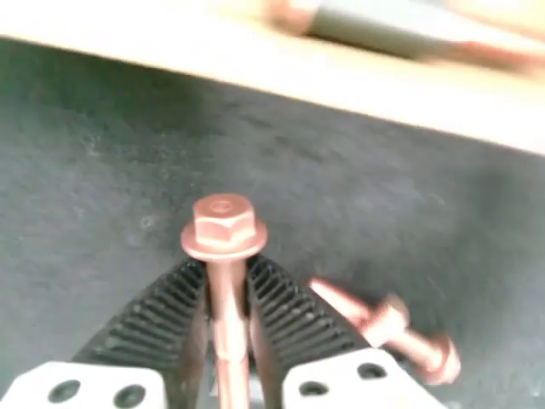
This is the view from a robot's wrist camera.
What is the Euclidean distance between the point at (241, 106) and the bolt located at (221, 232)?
3.7 cm.
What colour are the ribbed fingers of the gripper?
The ribbed fingers are black.
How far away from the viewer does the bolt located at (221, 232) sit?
10.0 cm.
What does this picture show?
A gripper with ribbed black fingers holds a copper-coloured flanged bolt upright above a dark surface, with more copper-coloured hardware lying nearby and a pale strip across the top.
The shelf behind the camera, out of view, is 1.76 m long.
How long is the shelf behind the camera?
1.76 m
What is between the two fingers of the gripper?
A copper-coloured bolt
